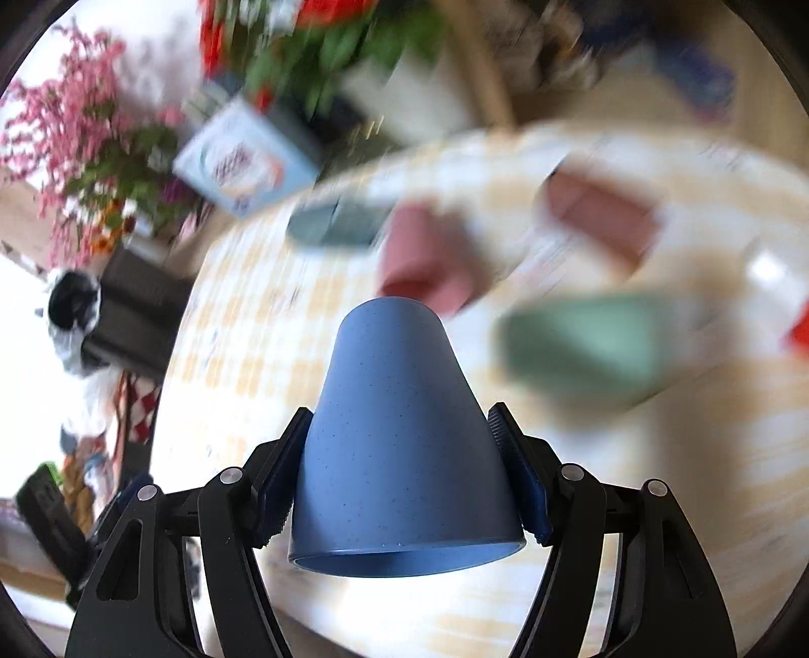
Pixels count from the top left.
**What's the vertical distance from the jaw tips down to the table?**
Approximately 0.105 m

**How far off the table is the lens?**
Approximately 0.224 m

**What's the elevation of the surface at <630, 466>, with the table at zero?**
Approximately 0.000 m

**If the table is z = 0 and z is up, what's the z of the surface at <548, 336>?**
Approximately 0.053 m

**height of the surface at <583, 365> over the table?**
Approximately 0.050 m

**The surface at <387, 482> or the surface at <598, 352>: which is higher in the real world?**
The surface at <387, 482>

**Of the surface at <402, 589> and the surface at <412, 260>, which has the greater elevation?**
The surface at <412, 260>

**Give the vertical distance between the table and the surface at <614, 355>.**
Approximately 0.058 m

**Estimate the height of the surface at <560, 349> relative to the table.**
Approximately 0.051 m

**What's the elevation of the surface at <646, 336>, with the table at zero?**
Approximately 0.066 m

